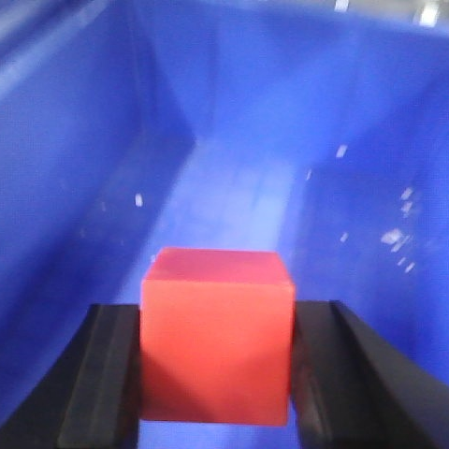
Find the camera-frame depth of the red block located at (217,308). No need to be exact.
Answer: 10 centimetres, roughly.
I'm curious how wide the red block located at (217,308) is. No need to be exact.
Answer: It measures about 3 centimetres.
